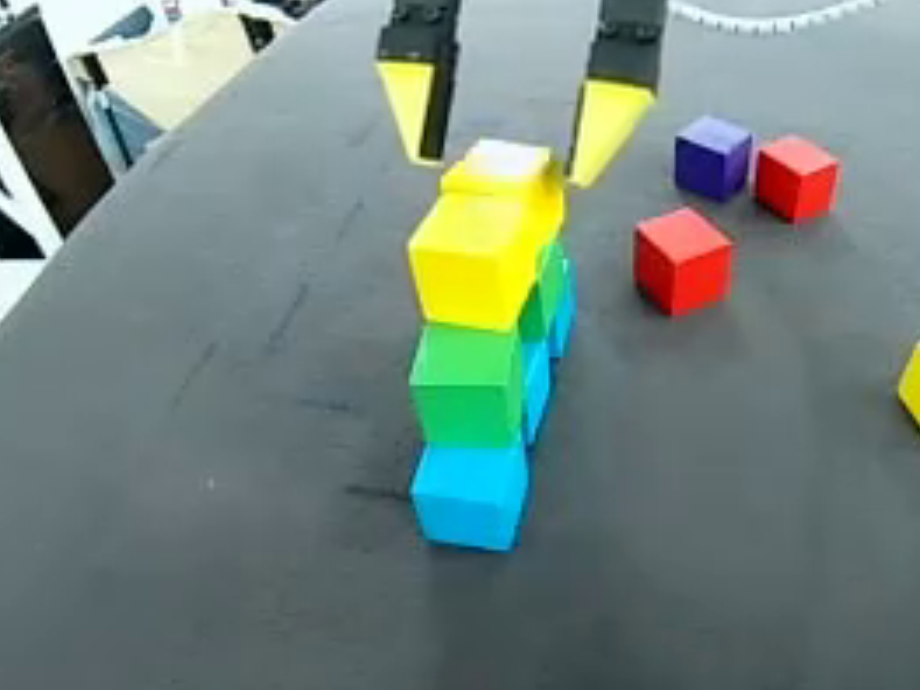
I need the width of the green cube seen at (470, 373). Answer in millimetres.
34 millimetres.

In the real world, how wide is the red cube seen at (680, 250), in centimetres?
4.1 centimetres.

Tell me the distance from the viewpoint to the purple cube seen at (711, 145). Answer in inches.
13.2 inches.

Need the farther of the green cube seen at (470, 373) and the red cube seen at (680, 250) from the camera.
The red cube.

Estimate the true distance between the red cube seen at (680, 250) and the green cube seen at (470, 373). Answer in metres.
0.125 metres.

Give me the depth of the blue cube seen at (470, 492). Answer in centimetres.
22.9 centimetres.

